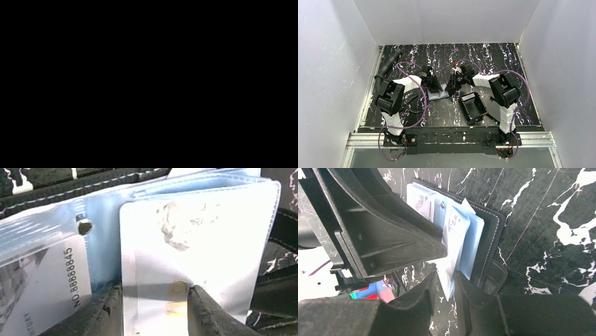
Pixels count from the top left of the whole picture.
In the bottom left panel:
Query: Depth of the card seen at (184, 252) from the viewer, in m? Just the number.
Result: 0.136
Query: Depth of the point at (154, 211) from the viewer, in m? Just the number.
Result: 0.124
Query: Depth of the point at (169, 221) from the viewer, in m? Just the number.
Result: 0.127
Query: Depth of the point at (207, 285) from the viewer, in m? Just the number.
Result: 0.147
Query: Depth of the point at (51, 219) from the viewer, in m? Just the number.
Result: 0.111
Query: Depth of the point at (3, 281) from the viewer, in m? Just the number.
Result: 0.102
